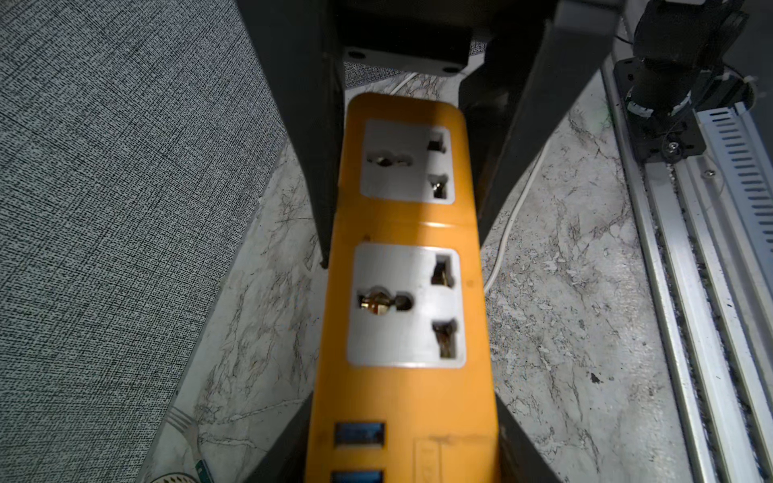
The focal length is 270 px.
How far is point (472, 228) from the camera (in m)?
0.081
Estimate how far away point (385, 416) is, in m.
0.062
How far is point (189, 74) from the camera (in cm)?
54.0
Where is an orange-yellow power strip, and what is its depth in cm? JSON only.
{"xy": [404, 406], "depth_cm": 6.3}
